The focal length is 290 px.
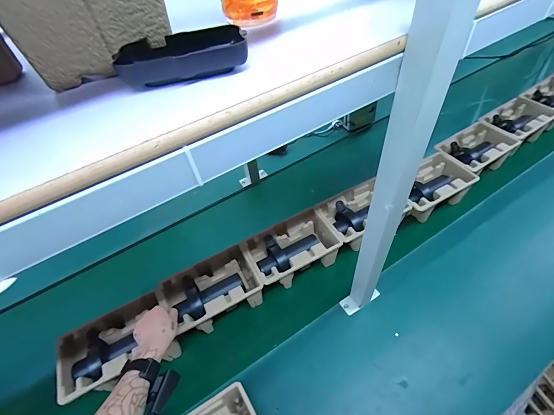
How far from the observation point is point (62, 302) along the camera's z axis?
0.93 metres

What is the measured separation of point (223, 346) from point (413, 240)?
1.959 ft

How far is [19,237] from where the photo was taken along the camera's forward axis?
0.20 m

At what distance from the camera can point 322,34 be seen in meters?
0.33

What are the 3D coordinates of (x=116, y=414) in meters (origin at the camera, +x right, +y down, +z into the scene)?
(-0.222, 0.286, 0.402)

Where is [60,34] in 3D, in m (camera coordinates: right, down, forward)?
(-0.180, -0.144, 0.242)

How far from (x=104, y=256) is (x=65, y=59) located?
78.6cm

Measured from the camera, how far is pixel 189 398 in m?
0.67

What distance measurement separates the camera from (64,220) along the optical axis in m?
0.21

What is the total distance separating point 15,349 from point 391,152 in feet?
4.13

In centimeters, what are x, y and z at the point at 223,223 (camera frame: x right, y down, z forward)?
(-20.1, 5.9, 108.8)

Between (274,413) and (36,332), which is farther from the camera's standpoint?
(36,332)

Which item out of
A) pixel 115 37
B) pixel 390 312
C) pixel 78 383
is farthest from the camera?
pixel 390 312

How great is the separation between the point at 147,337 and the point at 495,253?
2.887 feet

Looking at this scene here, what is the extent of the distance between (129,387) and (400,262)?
0.66 m

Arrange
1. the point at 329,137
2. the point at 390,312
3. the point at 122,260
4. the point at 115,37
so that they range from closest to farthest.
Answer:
the point at 115,37
the point at 390,312
the point at 122,260
the point at 329,137

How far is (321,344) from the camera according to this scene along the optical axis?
0.67m

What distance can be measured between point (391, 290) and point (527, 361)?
28.6 cm

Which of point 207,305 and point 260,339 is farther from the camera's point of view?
point 260,339

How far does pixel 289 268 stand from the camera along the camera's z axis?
2.307ft

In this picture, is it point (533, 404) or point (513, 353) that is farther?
point (533, 404)

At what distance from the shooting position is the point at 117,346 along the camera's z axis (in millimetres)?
642

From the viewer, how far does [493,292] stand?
2.347ft
